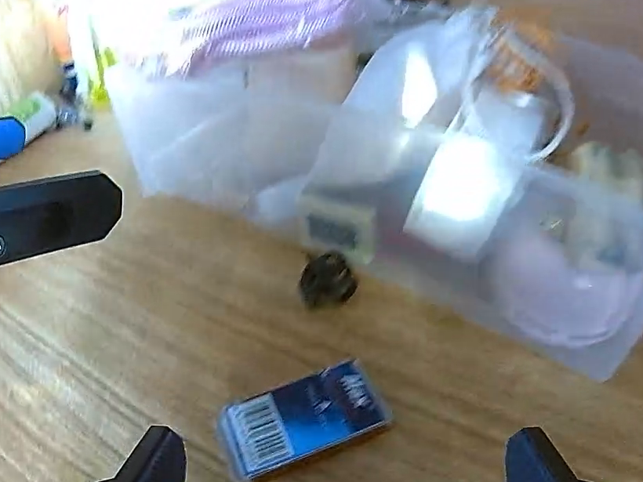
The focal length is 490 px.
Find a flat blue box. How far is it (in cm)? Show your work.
Position in the image: (306, 420)
Opposite edges: (223, 450), (373, 389)
Size in the image = sqrt((373 - 223)^2 + (450 - 389)^2) = 162 px
Physical size: about 5.2 cm
Distance from the camera = focal length * physical size / size in the image = 490 * 5.2 / 162 = 15.7 cm
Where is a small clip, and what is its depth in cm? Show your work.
Position in the image: (325, 278)
Opposite edges: (298, 286), (355, 273)
Size in the image = sqrt((355 - 298)^2 + (286 - 273)^2) = 58 px
Physical size: about 2.3 cm
Distance from the camera = focal length * physical size / size in the image = 490 * 2.3 / 58 = 19.4 cm
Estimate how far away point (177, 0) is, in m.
0.297
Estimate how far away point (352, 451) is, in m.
0.149
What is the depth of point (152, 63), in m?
0.178
